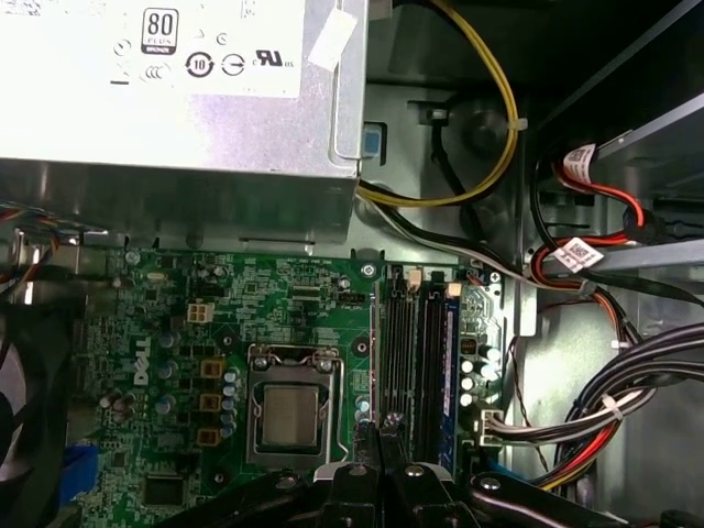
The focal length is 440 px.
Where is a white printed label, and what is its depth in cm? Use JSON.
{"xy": [209, 46], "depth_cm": 10.7}
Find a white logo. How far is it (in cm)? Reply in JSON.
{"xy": [145, 343], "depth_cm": 24.1}
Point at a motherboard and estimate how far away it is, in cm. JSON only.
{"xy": [233, 367], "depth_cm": 24.1}
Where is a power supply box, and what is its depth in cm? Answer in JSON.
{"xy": [177, 118], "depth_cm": 10.6}
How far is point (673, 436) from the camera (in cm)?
26.8
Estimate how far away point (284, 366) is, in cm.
23.9
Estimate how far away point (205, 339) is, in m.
0.24
